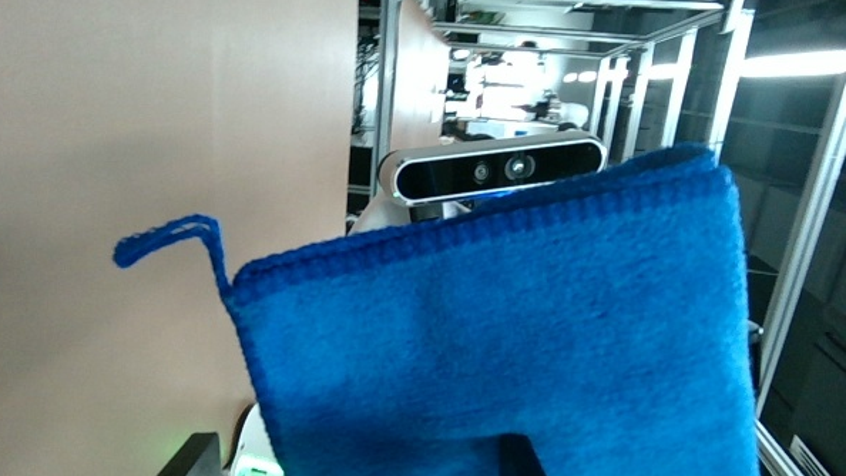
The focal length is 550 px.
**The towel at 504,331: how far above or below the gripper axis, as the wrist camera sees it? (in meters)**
up: 0.046

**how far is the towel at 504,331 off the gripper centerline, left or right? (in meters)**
right: 0.040

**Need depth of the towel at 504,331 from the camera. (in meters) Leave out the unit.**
0.148

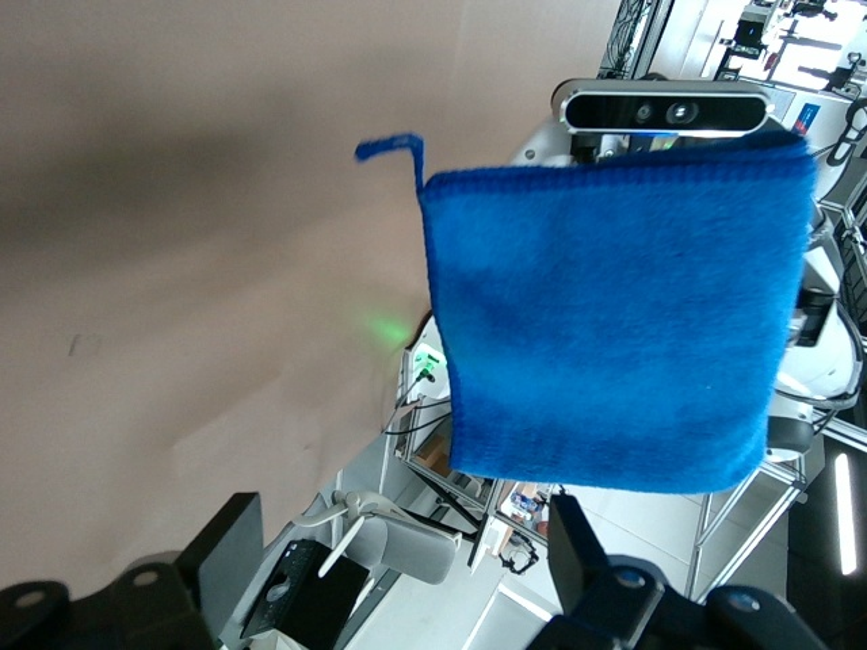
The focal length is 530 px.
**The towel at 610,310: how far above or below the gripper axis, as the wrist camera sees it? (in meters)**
up: 0.066

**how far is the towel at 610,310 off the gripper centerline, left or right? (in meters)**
right: 0.077

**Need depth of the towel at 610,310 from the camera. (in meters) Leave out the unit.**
0.204

